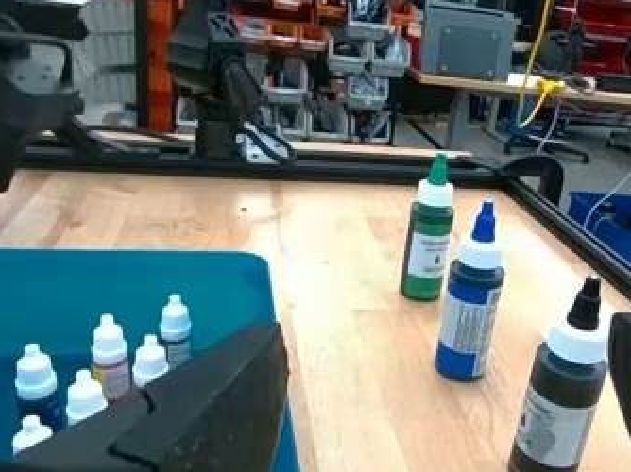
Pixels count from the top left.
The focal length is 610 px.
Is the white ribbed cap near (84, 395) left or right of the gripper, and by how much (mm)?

left 154 mm

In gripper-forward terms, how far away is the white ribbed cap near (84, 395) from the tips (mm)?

about 142 mm

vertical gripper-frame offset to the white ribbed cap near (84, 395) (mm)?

down 115 mm

